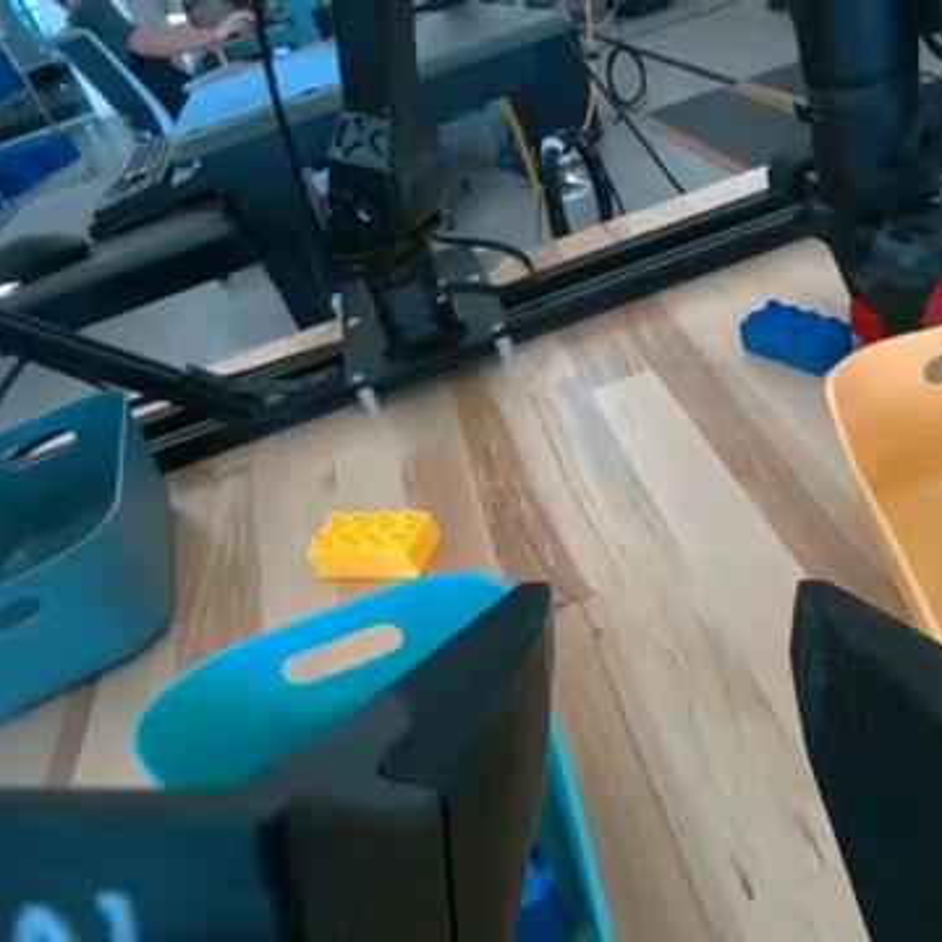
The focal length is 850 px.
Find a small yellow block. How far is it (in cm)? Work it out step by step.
Location: (378, 545)
Endpoints: (310, 544), (435, 544)
Size in the image = 435 - 310 = 125 px
True size ≈ 7.0 cm
Distance from the camera = focal length · true size / size in the image = 850 · 7.0 / 125 = 47.6 cm
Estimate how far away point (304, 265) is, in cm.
99.2
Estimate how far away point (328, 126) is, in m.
0.92
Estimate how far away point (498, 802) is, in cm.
7.4
